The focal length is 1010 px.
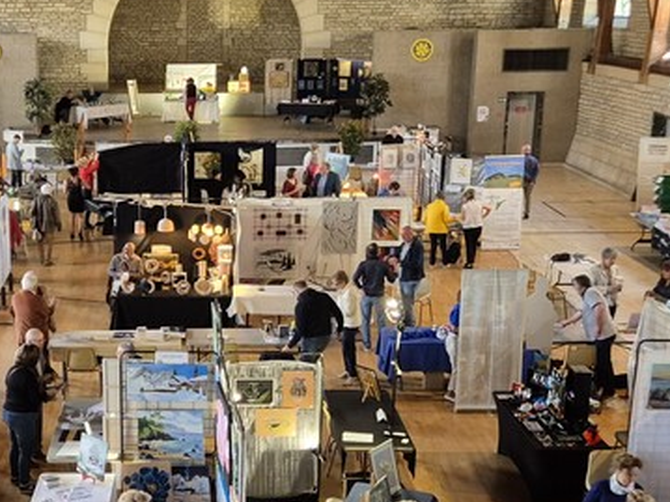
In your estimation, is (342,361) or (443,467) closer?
(443,467)

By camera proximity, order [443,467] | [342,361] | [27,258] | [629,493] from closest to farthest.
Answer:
[629,493] < [443,467] < [342,361] < [27,258]

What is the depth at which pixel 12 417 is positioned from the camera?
7.50m

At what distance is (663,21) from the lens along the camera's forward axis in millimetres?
19901

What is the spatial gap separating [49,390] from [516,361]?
14.6 ft

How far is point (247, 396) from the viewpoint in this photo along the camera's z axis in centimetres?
721

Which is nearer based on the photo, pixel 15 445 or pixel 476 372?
pixel 15 445

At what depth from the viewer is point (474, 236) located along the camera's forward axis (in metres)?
14.6

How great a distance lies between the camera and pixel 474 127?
24.1 meters

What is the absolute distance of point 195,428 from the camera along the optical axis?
7.47 meters

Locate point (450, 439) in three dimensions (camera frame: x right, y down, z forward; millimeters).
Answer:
(996, 1677, 9267)

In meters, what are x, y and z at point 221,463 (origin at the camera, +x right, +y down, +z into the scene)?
(-0.80, 1.49, 7.02)

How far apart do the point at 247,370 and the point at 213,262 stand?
203 inches

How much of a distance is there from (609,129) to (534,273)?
13.0m

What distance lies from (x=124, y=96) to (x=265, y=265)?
13.6 metres

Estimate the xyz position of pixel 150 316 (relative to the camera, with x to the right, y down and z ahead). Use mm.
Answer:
(-1977, 699, 10593)

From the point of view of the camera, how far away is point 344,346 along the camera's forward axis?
10.2 metres

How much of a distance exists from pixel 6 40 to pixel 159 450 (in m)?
18.1

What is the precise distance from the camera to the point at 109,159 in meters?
15.1

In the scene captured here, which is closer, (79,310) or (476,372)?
(476,372)

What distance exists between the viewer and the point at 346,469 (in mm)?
8411

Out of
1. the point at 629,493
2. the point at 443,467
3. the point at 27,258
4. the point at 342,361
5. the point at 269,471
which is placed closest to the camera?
the point at 629,493

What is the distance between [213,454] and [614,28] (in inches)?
702
